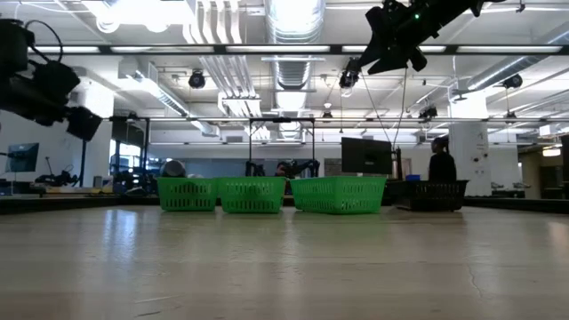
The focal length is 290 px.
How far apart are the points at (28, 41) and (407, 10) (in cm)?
64.9
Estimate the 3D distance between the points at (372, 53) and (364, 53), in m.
0.020
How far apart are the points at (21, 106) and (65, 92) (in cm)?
7.6
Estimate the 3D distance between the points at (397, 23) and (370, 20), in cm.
7.5
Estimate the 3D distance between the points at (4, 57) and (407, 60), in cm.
68.6
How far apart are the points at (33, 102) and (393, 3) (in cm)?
65.2
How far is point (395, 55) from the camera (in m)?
0.595
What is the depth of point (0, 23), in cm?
44.3
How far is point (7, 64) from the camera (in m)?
0.450
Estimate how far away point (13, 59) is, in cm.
44.9
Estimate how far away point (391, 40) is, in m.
0.510
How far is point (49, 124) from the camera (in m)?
0.536
